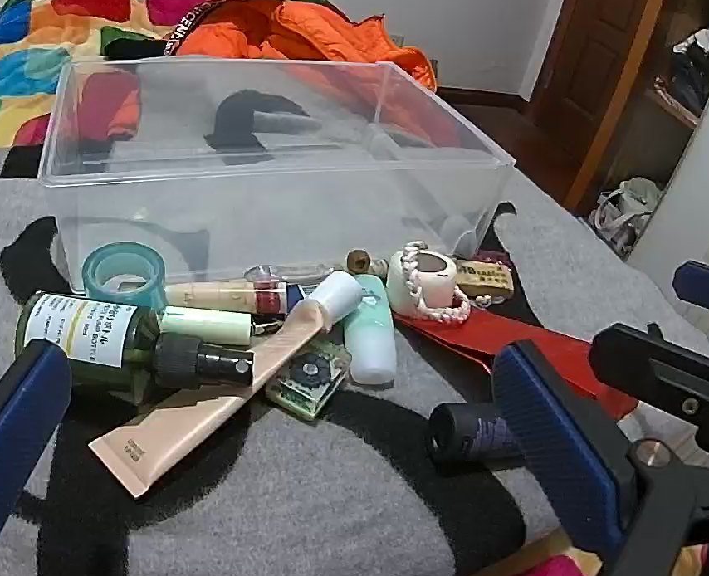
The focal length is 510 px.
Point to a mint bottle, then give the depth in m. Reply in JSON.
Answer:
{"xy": [370, 336], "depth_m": 0.249}

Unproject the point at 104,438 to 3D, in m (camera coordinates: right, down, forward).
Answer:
(-0.096, 0.064, 0.180)

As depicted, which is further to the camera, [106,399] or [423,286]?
[423,286]

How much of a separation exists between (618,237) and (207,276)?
5.241 ft

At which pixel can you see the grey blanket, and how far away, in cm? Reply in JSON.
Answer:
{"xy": [200, 510], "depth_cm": 17.3}

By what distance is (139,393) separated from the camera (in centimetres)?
18.1

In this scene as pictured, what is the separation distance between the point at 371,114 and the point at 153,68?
18.8 centimetres

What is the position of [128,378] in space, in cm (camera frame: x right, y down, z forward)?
(-8.2, 3.6, 17.5)

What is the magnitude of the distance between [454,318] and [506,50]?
8.221ft

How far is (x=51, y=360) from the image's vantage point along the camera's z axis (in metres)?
0.093

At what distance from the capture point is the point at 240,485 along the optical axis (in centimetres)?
18.6

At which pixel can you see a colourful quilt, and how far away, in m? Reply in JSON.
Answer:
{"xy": [84, 29], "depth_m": 0.674}

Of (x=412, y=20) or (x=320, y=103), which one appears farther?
(x=412, y=20)

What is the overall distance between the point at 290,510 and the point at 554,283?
9.76 inches

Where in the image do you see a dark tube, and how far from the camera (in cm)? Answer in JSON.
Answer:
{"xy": [474, 432], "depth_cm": 20.3}

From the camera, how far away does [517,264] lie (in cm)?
35.2

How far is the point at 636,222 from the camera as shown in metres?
1.467

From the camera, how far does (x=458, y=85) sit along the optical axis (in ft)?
7.805

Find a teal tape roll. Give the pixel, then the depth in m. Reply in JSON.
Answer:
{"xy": [123, 278], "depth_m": 0.216}

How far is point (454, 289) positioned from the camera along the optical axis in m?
0.290

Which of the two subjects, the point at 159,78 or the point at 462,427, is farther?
the point at 159,78

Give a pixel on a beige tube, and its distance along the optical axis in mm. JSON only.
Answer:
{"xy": [217, 394], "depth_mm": 198}

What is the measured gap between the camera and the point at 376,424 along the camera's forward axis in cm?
22.4
